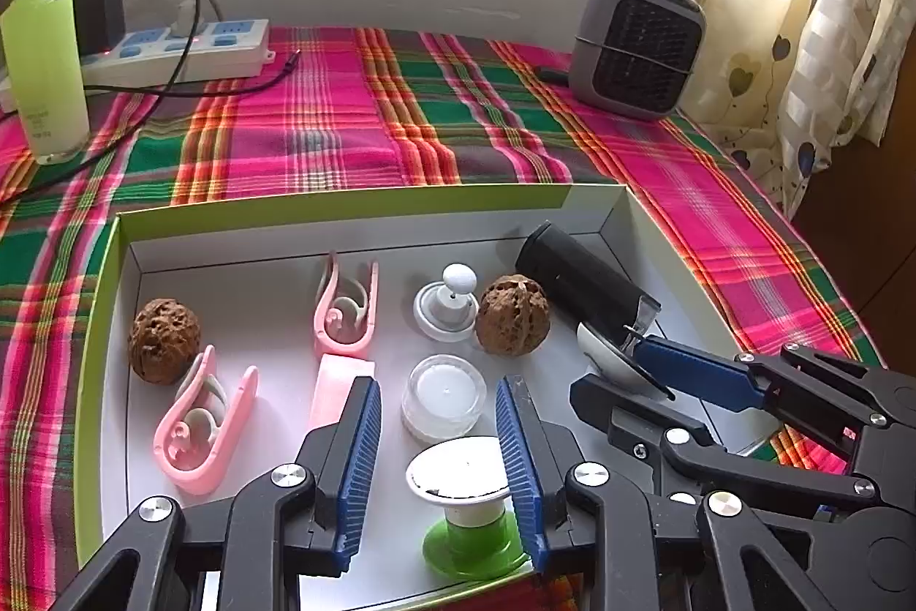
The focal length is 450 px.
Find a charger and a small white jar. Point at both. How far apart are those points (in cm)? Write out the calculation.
Charger: at (100, 14), depth ≈ 23.3 cm
Small white jar: at (443, 396), depth ≈ 14.2 cm
Offset in the image plane ≈ 35.8 cm
Depth offset = 23.3 - 14.2 = 9.1 cm
Total distance = sqrt(offset in the image plane^2 + depth offset^2) = sqrt(35.8^2 + 9.1^2) = 36.9 cm
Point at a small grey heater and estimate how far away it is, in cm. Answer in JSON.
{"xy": [639, 43], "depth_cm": 32.0}
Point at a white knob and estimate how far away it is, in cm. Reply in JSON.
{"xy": [449, 304], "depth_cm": 16.5}
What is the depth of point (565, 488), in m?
0.075
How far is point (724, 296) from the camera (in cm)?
23.3
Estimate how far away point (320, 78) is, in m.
0.314
